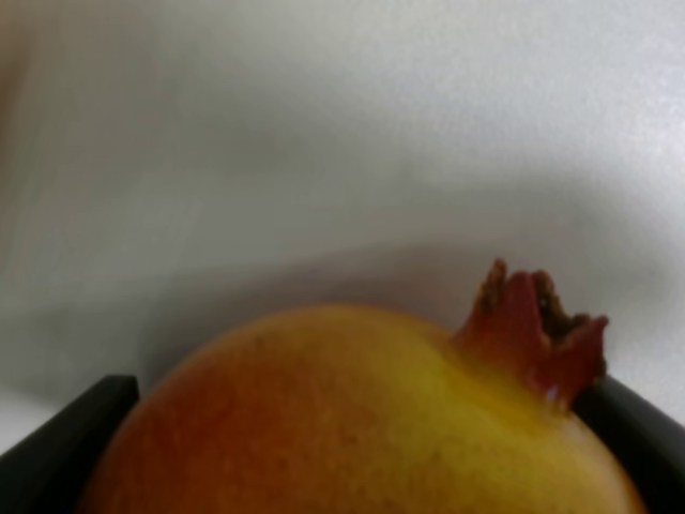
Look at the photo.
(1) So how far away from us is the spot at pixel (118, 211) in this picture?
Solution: 108 mm
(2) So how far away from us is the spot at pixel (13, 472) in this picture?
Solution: 85 mm
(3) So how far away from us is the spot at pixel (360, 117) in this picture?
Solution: 100 mm
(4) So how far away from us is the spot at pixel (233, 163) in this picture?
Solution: 104 mm
